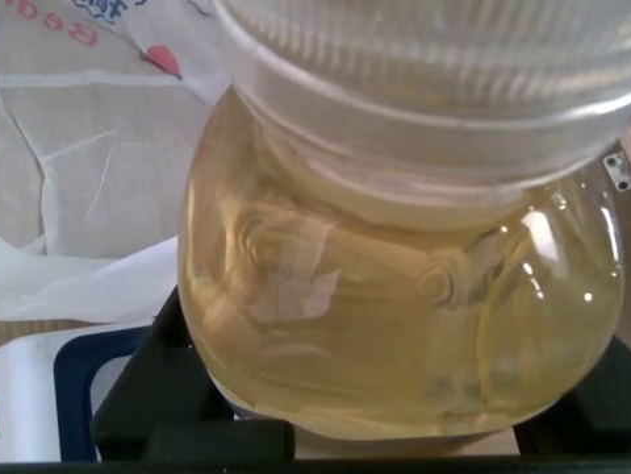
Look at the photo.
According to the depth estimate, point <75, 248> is 23.1 cm from the camera.
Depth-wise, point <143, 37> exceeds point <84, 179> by 6.3 cm.
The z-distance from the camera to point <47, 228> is 22.6 cm.
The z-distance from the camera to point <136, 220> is 26.3 cm.
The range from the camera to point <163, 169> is 29.1 cm.
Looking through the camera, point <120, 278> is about 15.2 cm away.
